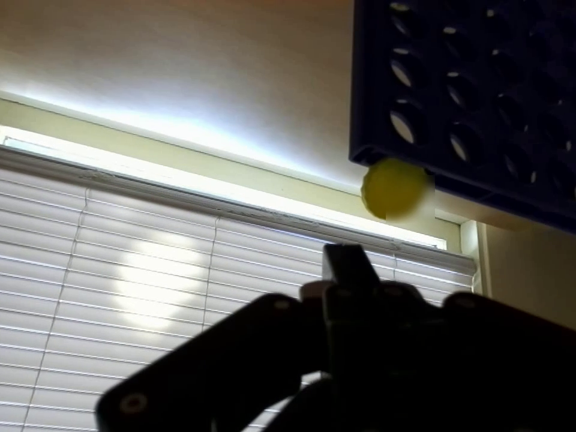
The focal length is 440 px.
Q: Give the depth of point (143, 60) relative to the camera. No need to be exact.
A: Around 20 inches.
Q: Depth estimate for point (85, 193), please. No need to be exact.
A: Around 24 inches.
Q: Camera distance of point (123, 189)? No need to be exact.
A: Around 25 inches.
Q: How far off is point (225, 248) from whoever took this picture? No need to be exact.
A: Around 26 inches.
